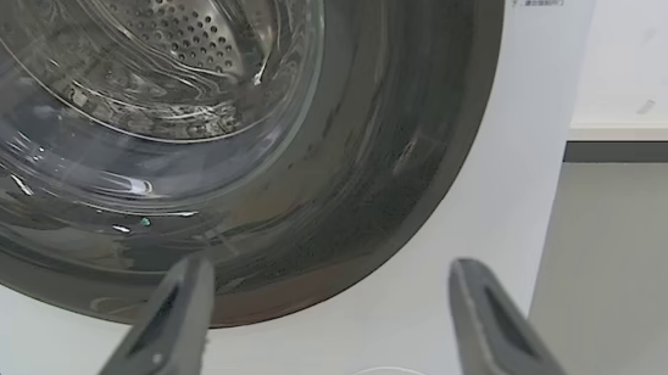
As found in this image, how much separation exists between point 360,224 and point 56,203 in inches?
9.65

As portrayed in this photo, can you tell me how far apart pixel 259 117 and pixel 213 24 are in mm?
75

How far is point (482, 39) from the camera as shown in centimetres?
33.3

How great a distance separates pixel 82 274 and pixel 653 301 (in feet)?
2.373

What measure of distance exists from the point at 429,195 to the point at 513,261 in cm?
13.1

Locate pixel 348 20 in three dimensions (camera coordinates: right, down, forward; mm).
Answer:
(8, -97, 362)

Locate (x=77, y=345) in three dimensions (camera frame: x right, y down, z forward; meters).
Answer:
(-0.266, 0.163, 0.605)

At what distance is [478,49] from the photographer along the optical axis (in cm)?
33.6

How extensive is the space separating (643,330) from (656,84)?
1.456 ft

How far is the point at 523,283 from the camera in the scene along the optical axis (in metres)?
0.491

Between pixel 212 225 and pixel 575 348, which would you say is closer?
pixel 212 225

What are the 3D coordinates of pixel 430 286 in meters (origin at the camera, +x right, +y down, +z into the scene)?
(0.081, 0.084, 0.507)

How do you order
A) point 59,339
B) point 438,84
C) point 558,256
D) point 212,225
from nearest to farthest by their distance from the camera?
point 438,84 < point 212,225 < point 59,339 < point 558,256

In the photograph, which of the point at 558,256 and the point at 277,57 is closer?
the point at 277,57

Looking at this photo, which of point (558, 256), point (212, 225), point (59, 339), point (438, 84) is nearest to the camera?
point (438, 84)

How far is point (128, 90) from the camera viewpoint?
1.600 ft

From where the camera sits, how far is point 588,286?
846mm

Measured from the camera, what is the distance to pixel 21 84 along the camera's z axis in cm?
47.8

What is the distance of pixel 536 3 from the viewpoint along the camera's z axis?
0.366m

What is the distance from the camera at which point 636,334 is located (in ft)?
2.526

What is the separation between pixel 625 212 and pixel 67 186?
85.0 cm

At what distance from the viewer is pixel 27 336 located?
1.982ft

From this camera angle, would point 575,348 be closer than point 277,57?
No
